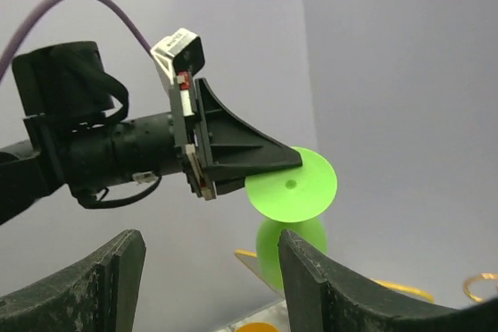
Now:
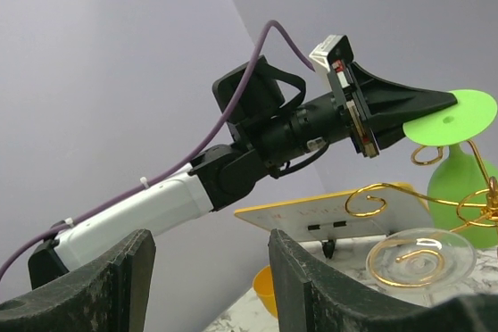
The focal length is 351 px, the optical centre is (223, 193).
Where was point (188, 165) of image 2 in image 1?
moved
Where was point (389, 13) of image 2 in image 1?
[464, 113]
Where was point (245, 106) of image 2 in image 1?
moved
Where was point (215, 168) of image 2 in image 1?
moved
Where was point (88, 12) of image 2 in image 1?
[163, 0]
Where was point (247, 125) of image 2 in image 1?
moved
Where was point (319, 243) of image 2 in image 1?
hidden
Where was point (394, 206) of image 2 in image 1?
hidden
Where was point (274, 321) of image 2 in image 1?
out of view
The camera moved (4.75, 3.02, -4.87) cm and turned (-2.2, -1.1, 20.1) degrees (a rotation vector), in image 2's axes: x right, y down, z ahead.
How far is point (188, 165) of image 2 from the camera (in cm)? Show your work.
Match in image 1: it moved, so can't triangulate
Depth by eye ≈ 42.3 cm
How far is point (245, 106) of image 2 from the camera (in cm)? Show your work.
Match in image 1: it moved, so can't triangulate
Depth by eye ≈ 39.8 cm
